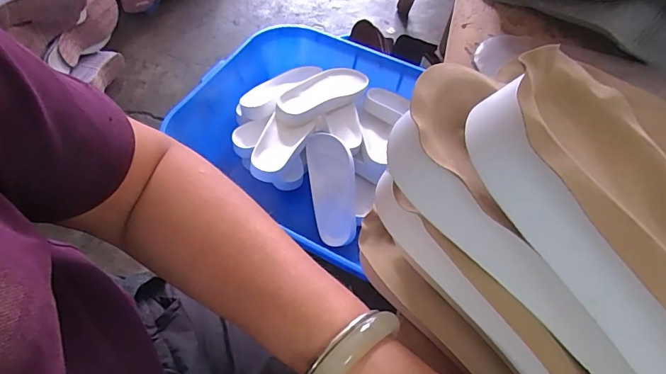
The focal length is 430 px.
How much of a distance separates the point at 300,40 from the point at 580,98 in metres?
0.972

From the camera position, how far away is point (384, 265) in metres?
0.296

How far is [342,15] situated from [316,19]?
0.328 ft

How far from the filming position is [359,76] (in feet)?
3.311

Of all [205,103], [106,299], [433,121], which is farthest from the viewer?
[205,103]

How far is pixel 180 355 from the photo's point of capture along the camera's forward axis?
0.378 m

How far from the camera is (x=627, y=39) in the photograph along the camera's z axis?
434mm

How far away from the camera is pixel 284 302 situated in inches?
9.78

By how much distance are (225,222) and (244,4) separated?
1.535 meters

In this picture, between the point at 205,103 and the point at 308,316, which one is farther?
the point at 205,103

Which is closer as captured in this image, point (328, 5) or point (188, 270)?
point (188, 270)

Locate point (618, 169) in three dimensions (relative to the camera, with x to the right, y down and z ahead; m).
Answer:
(0.128, -0.008, 0.193)

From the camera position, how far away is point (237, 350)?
1.390 feet

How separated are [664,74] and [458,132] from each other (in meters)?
0.354

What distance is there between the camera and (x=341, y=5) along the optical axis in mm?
1644

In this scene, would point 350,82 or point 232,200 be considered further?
point 350,82

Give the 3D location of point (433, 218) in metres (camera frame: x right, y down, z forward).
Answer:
(0.050, 0.016, 0.213)

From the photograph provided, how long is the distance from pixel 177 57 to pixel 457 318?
1407mm

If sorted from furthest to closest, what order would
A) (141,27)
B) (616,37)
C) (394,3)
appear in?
(394,3) > (141,27) > (616,37)

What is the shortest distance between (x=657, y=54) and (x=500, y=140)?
393mm

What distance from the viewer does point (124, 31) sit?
4.699ft

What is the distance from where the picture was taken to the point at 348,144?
942 mm

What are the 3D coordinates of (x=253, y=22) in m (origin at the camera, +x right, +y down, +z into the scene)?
(-0.295, -0.610, 1.589)
